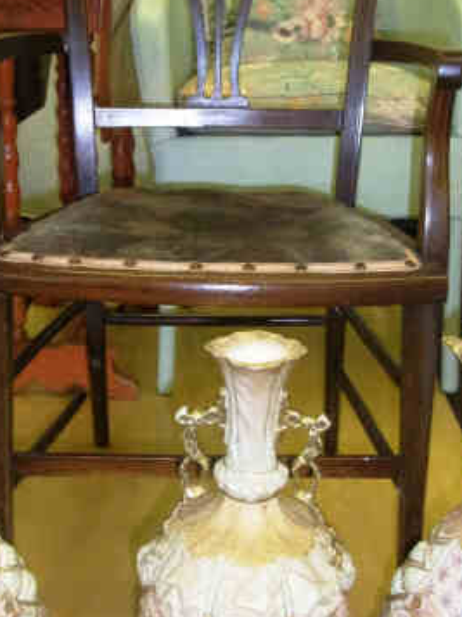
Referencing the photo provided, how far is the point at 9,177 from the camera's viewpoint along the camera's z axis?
175cm

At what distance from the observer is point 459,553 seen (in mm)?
805

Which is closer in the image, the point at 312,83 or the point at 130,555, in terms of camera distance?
the point at 130,555

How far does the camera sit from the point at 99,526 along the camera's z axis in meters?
1.31

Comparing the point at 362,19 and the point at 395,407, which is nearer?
the point at 362,19

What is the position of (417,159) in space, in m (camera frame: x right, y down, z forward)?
(0.32, -0.25, 1.72)

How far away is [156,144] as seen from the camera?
5.29 ft

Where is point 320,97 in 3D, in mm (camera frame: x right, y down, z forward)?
(157, -367, 1772)

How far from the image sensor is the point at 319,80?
180cm

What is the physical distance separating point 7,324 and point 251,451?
36cm

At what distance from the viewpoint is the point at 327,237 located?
1038 mm

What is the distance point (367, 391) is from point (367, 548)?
532 mm

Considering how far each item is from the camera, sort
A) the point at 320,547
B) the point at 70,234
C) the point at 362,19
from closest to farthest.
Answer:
1. the point at 320,547
2. the point at 70,234
3. the point at 362,19

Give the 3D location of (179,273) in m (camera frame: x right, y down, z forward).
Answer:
(-0.05, -0.03, 0.94)

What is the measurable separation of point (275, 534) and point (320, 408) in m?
0.90

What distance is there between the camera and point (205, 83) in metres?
1.29

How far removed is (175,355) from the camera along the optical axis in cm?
185

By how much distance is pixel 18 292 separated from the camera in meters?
0.97

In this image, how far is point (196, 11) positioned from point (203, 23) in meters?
0.02

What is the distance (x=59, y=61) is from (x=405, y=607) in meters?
0.88

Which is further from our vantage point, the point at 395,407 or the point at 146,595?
the point at 395,407

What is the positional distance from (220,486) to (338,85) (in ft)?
3.85

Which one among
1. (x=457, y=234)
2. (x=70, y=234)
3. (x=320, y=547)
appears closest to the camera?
(x=320, y=547)
